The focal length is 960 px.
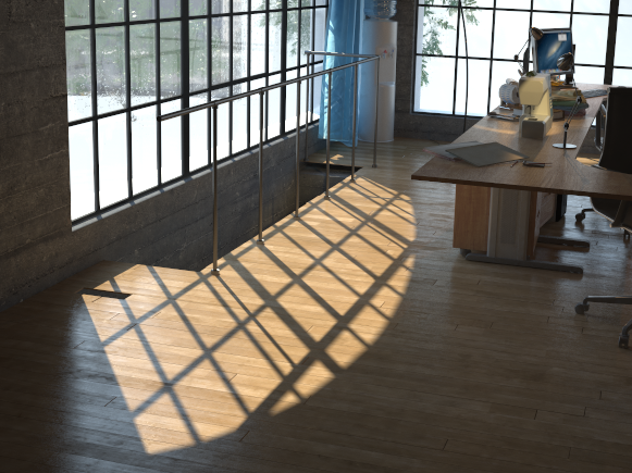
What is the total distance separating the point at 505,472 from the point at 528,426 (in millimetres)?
323

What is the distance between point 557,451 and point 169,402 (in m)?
1.31

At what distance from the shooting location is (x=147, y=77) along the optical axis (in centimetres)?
3087

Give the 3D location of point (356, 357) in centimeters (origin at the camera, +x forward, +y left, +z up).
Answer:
(375, -16, -46)

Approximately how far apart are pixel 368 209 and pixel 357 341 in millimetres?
2153

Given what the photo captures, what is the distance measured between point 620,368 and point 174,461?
174cm

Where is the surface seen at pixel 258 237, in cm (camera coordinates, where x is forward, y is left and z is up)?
(520, 30, 0)

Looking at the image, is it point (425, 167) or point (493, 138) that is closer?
point (425, 167)

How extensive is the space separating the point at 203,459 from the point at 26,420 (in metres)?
0.65

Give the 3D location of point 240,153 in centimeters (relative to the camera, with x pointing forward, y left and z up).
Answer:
(646, 50, 55)

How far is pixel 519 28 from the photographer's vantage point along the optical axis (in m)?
22.4

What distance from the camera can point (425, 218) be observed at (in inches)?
227

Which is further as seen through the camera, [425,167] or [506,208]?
[506,208]

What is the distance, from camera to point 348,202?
6106 mm

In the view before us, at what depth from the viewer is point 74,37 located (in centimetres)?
3130

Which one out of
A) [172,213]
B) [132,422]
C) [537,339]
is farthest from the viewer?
[172,213]

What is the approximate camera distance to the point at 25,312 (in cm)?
418

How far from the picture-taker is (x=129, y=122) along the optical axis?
5.07 m

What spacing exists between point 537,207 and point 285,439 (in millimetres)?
2344

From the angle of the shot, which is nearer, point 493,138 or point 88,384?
point 88,384

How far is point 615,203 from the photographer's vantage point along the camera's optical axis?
414 cm

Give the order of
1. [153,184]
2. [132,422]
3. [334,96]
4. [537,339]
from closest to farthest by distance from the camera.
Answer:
1. [132,422]
2. [537,339]
3. [334,96]
4. [153,184]

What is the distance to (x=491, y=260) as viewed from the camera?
16.1 feet
